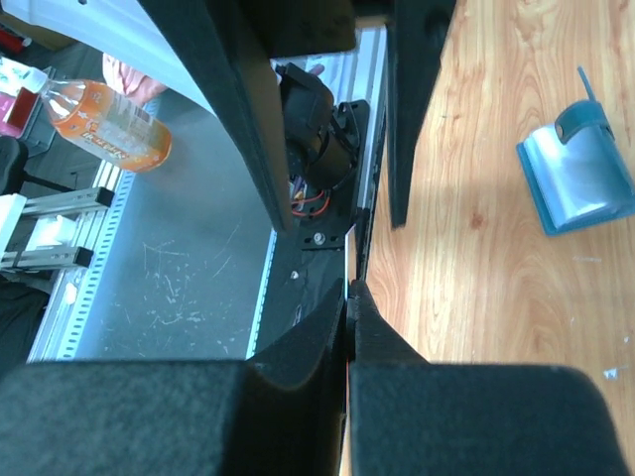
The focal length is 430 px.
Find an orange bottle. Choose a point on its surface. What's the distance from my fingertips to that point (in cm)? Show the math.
Where the fingertips would meet: pixel (350, 291), depth ≈ 14.9 cm
Orange bottle: pixel (98, 121), depth ≈ 60.6 cm
Ahead = object depth - fingertip depth = 60.6 - 14.9 = 45.7 cm
Right of the fingertips ≈ -38.0 cm
Down from the fingertips ≈ -18.3 cm
Straight-line distance = √(ahead² + right² + down²) = √(45.7² + (-38.0)² + (-18.3)²) = 62.2 cm
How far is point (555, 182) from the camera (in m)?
0.376
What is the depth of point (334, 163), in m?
0.474
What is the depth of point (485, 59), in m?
0.488
